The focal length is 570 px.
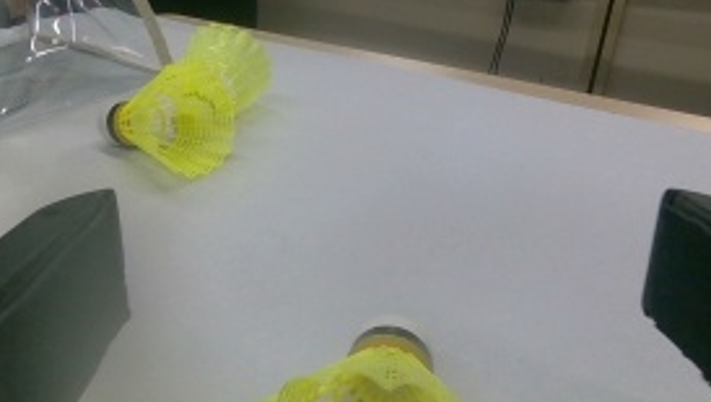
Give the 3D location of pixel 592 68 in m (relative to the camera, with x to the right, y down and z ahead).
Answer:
(0.606, -0.340, 1.452)

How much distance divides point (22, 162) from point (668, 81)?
1.459 m

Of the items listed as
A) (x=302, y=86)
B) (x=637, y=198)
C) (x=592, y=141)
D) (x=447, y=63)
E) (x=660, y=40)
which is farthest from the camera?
(x=447, y=63)

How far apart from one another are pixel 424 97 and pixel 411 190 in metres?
0.151

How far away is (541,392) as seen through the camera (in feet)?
0.629

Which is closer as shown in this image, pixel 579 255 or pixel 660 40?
pixel 579 255

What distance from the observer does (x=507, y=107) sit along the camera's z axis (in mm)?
426

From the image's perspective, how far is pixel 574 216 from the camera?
0.955 feet

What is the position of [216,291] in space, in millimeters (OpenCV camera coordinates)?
(-56, 36, 226)

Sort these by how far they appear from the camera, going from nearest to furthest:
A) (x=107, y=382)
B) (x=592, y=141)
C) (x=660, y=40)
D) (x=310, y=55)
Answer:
(x=107, y=382), (x=592, y=141), (x=310, y=55), (x=660, y=40)

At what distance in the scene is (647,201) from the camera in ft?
1.014

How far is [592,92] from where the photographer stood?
4.835 ft

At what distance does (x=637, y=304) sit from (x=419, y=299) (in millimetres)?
88

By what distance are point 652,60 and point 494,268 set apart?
1.364m

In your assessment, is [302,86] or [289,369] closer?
[289,369]

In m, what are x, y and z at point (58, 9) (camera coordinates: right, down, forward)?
(-0.210, -0.136, 0.381)

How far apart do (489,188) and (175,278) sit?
17.4 cm

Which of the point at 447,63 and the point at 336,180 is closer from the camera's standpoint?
the point at 336,180

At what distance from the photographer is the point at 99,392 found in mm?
180

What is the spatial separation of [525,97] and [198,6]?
1.073m

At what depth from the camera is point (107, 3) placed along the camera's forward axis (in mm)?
402

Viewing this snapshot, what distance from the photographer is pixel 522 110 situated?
420 mm

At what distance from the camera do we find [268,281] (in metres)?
0.235
